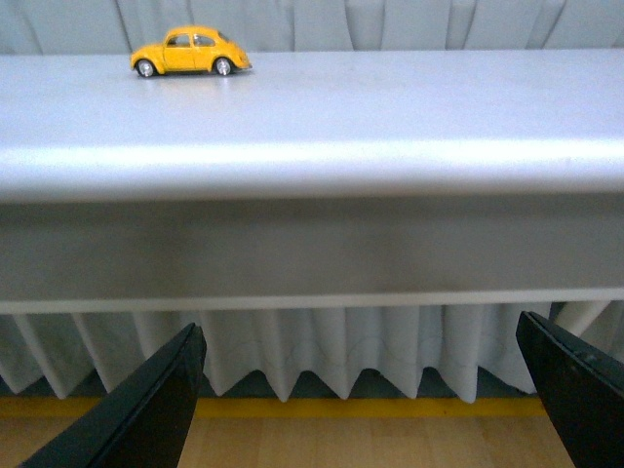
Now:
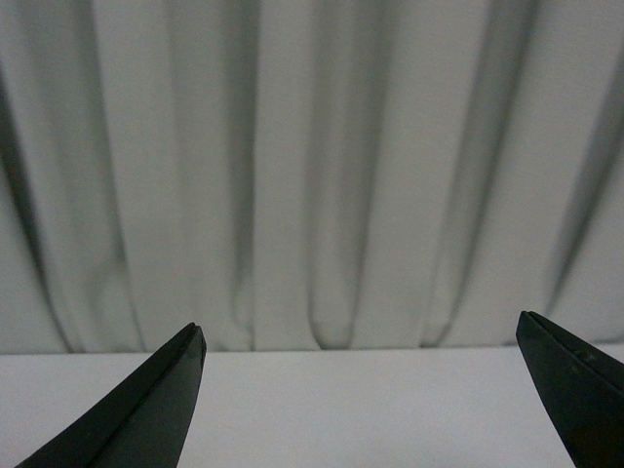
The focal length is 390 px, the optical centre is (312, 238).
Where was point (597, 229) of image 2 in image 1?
out of view
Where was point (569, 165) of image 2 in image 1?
out of view
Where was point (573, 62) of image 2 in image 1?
out of view
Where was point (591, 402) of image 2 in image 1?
on the gripper
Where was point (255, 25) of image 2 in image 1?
out of view
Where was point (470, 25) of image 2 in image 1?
out of view
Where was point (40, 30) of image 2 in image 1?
out of view
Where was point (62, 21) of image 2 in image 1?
out of view
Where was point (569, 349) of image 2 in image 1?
on the gripper
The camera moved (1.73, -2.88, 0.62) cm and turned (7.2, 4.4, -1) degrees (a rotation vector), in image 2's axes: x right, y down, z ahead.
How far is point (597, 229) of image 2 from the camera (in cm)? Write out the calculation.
Match in image 1: out of view, so can't triangulate
Depth: about 45.5 cm
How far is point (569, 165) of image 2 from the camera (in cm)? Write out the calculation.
Match in image 1: out of view, so can't triangulate
Depth: about 40.1 cm
